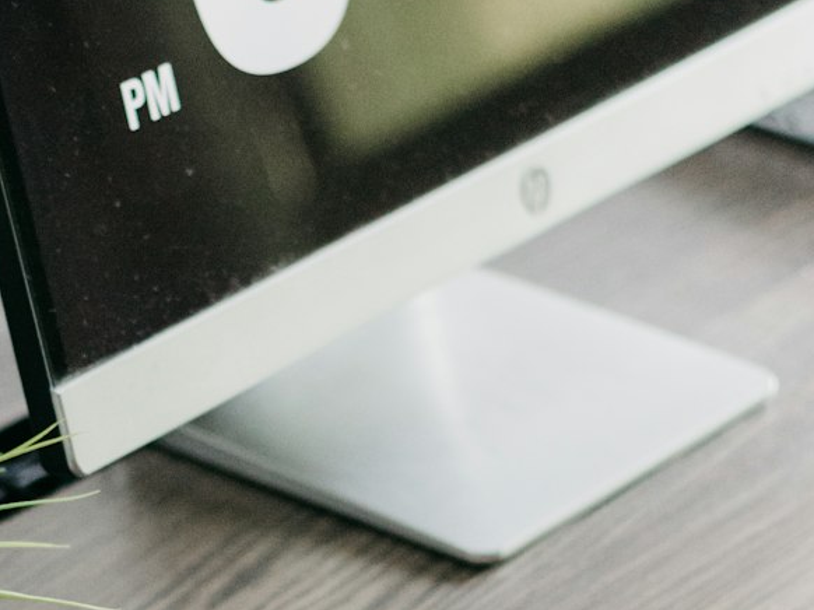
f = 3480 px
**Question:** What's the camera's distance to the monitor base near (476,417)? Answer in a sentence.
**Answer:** The picture puts the monitor base near (476,417) at a depth of 130 cm.

